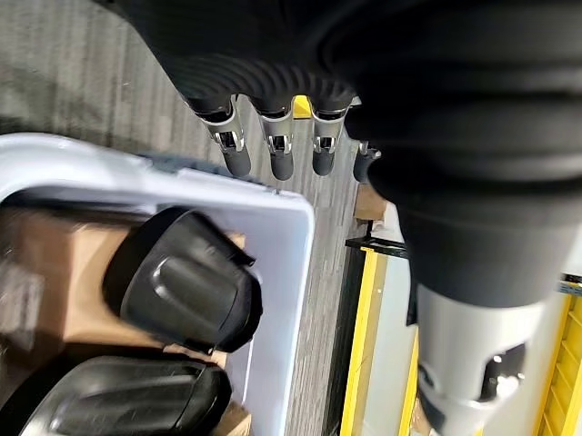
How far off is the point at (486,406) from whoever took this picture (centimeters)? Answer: I'd estimate 6.1 centimetres.
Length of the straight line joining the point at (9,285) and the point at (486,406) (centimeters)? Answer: Estimated: 36.9 centimetres.
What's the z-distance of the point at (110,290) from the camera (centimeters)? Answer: Approximately 25.1 centimetres.
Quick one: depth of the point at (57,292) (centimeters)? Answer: Depth: 24.1 centimetres.
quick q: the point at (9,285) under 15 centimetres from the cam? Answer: no
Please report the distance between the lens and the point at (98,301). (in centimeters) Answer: About 25.8 centimetres from the camera.
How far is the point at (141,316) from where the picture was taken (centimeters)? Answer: Depth: 28.1 centimetres.
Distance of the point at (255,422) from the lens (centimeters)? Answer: Looks like 48.0 centimetres.
